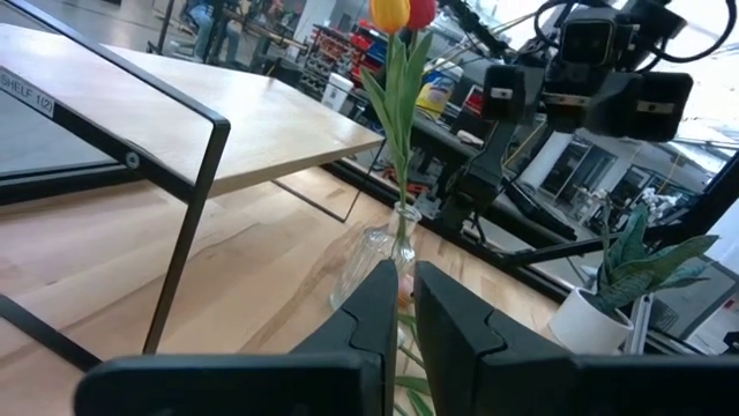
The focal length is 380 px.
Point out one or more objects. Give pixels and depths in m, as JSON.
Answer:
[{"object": "vase", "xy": [381, 250], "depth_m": 0.391}]

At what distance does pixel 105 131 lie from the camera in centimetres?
19.8

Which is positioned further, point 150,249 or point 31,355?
point 150,249

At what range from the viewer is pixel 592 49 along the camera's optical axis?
333 mm

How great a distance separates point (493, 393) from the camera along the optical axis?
52 millimetres

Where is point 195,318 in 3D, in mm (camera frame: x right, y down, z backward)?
(-156, 94, -327)

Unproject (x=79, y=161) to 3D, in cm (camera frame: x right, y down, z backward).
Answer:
(-31.9, -5.5, -40.1)

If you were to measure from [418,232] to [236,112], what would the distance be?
528 millimetres

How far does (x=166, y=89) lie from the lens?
0.190 meters

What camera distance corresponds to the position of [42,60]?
9.20 inches

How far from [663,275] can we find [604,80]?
39.6 cm

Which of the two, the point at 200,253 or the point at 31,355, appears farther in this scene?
the point at 200,253

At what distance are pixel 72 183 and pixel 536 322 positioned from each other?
2.284 feet

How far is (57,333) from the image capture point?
0.260 metres

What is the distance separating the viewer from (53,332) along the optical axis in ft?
0.851

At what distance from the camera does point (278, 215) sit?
1.856 ft

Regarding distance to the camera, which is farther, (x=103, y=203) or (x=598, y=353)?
(x=598, y=353)

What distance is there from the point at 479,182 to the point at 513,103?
372 mm
